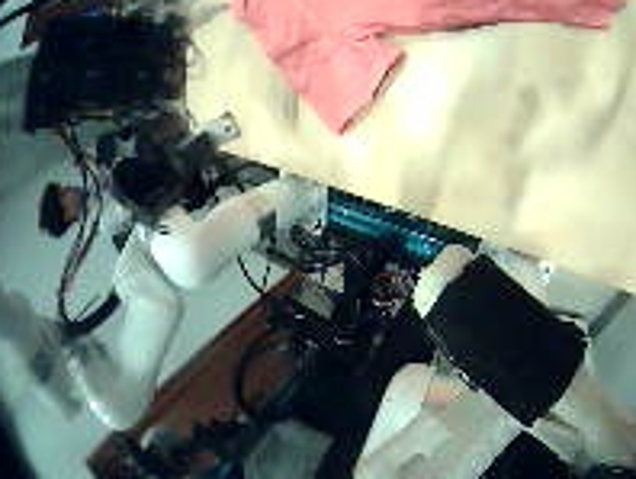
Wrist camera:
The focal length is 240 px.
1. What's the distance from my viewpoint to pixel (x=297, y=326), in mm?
313 mm.
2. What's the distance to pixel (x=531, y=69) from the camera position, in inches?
6.2 in.
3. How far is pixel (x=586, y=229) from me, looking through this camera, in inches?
7.5 in.
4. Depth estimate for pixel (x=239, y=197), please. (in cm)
43.3 cm.
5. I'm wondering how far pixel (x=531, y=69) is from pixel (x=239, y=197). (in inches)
18.7 in.
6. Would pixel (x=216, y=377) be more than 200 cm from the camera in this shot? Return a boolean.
False
